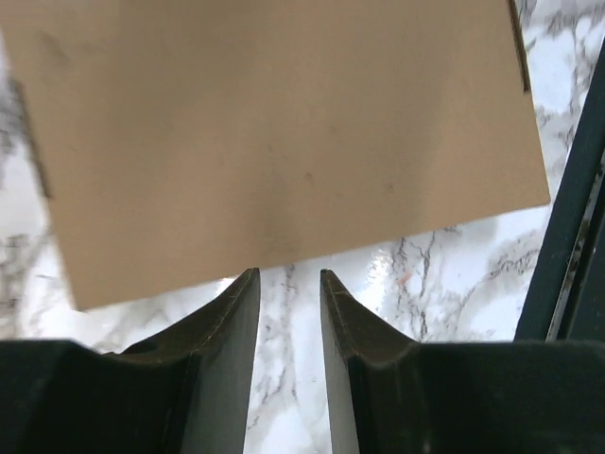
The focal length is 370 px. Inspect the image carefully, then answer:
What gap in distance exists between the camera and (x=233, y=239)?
0.634ft

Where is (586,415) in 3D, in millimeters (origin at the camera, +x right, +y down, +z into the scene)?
(22, 15, 29)

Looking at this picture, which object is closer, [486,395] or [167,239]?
[486,395]

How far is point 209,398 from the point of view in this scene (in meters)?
0.074

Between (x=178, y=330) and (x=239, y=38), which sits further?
(x=239, y=38)

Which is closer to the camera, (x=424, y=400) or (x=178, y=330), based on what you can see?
(x=424, y=400)

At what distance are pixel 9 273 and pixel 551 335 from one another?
388mm

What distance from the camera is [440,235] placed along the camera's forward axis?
26.2 cm

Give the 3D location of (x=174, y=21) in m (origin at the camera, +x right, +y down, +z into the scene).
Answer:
(-0.066, -0.106, 0.185)

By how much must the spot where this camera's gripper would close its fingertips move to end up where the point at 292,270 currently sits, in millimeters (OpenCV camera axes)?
(-2, 9, 109)

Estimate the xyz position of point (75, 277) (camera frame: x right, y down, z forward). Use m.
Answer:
(-0.120, 0.024, 0.191)

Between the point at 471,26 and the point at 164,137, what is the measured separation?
16.8 cm

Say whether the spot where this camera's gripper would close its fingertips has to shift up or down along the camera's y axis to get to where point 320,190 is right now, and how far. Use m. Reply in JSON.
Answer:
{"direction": "up", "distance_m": 0.040}

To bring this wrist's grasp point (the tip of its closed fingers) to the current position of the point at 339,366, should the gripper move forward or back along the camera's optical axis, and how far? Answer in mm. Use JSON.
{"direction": "back", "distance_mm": 73}

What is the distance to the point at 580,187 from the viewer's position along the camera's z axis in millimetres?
267

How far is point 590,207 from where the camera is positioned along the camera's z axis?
26.9 cm

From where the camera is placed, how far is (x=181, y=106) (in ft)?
0.617

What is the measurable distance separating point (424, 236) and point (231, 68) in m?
0.167

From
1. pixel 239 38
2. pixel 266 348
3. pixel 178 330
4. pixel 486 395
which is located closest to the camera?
pixel 486 395

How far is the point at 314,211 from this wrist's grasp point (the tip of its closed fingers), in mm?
54

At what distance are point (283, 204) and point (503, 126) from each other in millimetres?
124

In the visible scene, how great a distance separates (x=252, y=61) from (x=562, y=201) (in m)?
0.237

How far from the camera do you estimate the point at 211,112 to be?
0.619ft

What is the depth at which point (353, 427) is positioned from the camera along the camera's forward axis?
0.201 feet

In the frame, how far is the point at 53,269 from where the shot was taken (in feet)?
0.822

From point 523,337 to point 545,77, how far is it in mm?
188

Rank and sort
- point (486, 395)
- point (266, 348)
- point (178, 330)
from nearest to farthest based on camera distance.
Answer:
point (486, 395) < point (178, 330) < point (266, 348)
